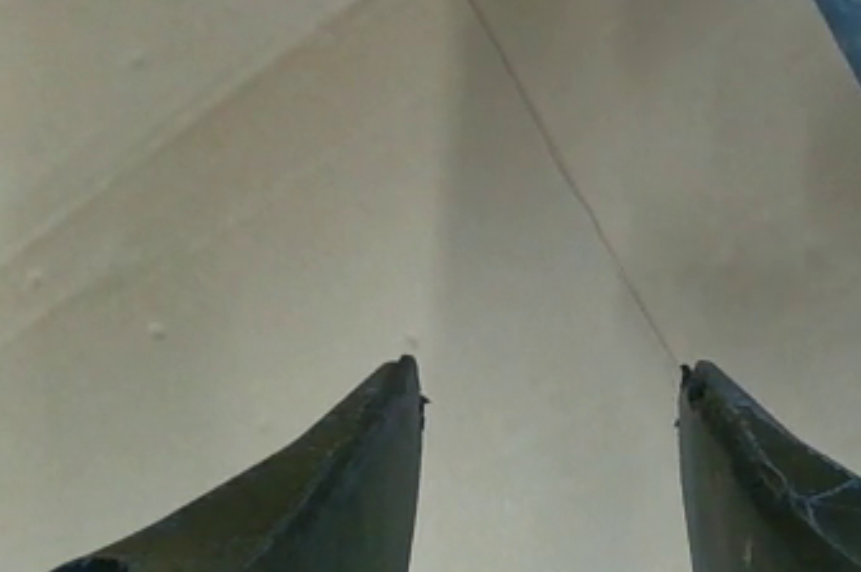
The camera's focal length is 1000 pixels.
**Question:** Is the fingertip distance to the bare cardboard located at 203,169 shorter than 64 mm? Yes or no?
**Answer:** No.

